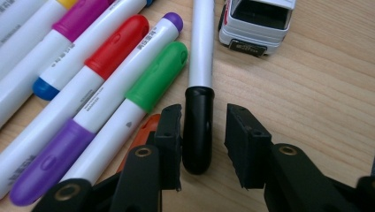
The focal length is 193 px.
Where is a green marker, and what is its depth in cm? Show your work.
Pixel: (146, 89)
Edge pixels: (118, 108), (138, 123)
Apparent size = sqrt((138 - 118)^2 + (123 - 108)^2) = 25 px
True size ≈ 1.4 cm
Depth = focal length * true size / apparent size = 193 * 1.4 / 25 = 10.8 cm
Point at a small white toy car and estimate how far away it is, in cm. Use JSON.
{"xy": [258, 22], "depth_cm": 10.8}
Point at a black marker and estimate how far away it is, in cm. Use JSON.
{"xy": [199, 89], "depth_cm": 9.2}
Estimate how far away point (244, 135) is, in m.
0.07
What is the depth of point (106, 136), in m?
0.10
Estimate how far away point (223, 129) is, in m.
0.12
